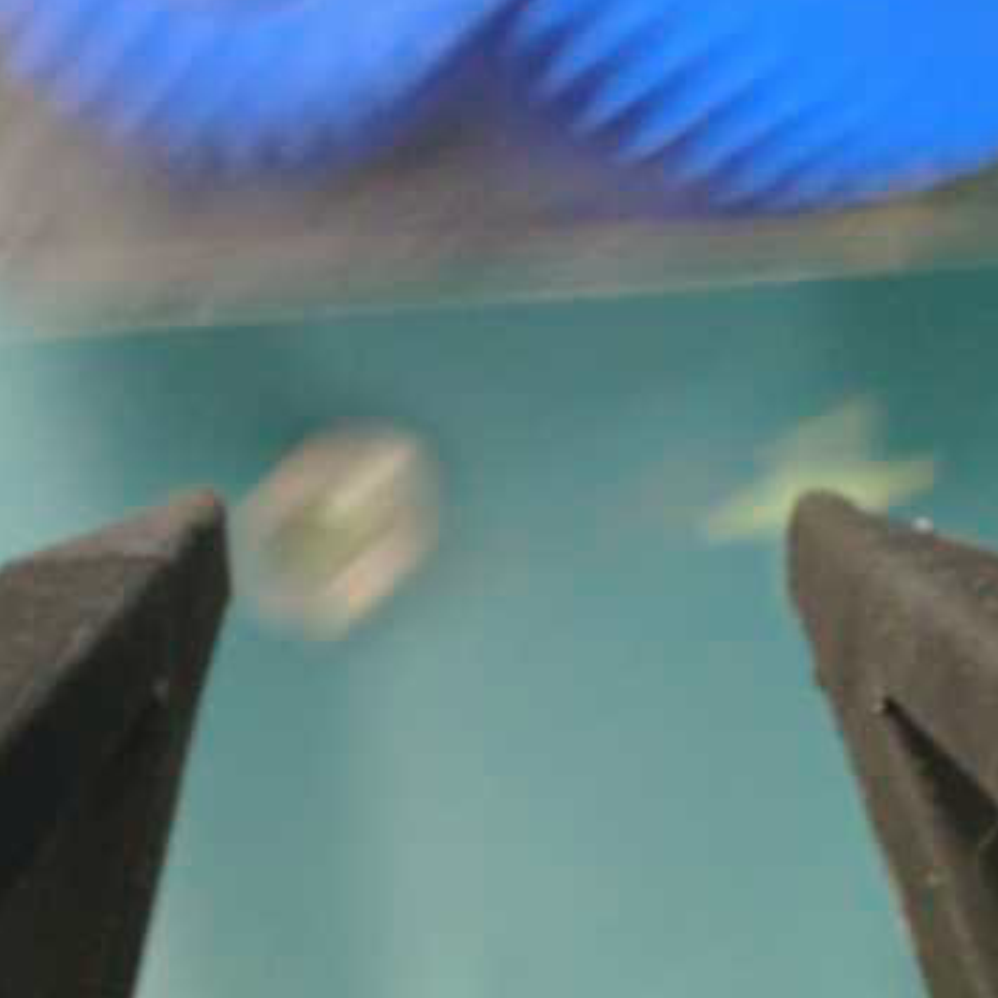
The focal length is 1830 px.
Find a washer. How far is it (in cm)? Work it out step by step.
Location: (335, 524)
Opposite edges: (257, 600), (422, 448)
Size in the image = sqrt((422 - 257)^2 + (600 - 448)^2) = 224 px
Actual size: about 3.1 cm
Distance = focal length * actual size / size in the image = 1830 * 3.1 / 224 = 25.3 cm
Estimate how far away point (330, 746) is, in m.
0.251
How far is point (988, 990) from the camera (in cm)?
12.0
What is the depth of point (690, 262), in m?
0.250
